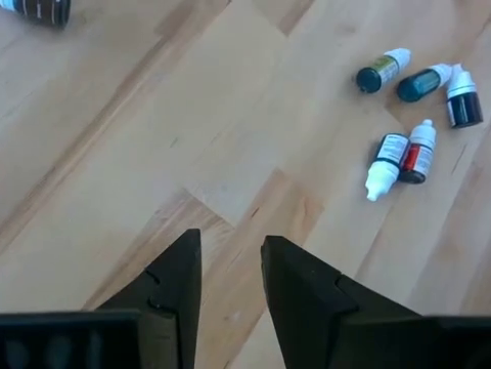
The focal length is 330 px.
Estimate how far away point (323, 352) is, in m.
0.07
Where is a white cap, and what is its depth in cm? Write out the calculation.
Pixel: (383, 172)
Edge pixels: (370, 199), (388, 163)
Size in pixels = sqrt((388 - 370)**2 + (199 - 163)**2) = 40 px
Actual size ~ 2.6 cm
Depth = focal length * actual size / size in pixels = 330 * 2.6 / 40 = 21.4 cm
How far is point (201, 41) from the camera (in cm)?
20.5
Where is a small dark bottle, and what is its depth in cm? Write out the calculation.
Pixel: (464, 111)
Edge pixels: (456, 65), (468, 126)
Size in pixels = sqrt((468 - 456)**2 + (126 - 65)**2) = 62 px
Actual size ~ 4.9 cm
Depth = focal length * actual size / size in pixels = 330 * 4.9 / 62 = 26.1 cm
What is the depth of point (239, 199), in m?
0.20
